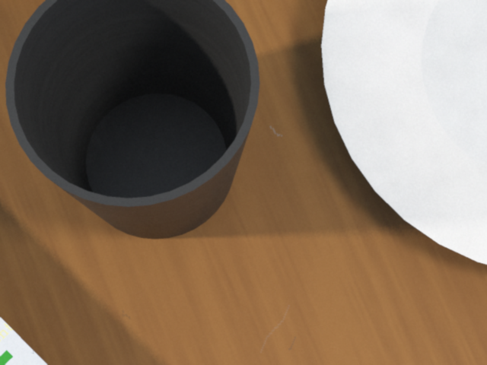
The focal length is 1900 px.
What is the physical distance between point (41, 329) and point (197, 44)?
128 millimetres

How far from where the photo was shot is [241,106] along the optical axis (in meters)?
0.687

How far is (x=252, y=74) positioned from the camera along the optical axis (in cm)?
65.5

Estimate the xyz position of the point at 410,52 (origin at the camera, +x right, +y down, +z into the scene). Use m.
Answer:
(0.066, -0.052, 0.753)

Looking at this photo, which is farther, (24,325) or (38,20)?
(24,325)

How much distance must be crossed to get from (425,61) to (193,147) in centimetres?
9.8

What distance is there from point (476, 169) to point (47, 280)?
0.173m

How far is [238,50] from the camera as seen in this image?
0.669 metres

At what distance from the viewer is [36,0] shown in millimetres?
772

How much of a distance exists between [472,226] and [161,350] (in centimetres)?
12.9

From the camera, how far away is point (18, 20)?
0.770m

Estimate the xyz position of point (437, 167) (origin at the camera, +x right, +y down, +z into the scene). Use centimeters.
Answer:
(7.5, -0.6, 73.6)

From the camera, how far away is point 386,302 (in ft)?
2.403

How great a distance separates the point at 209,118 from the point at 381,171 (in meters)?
0.074

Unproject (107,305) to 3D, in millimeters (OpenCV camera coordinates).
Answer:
(-53, 48, 737)

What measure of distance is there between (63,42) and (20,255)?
99mm

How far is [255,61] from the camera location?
656 millimetres

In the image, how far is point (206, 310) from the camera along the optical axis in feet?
2.410

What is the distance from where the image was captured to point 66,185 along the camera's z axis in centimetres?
64.7

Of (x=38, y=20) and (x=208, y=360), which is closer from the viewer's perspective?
(x=38, y=20)
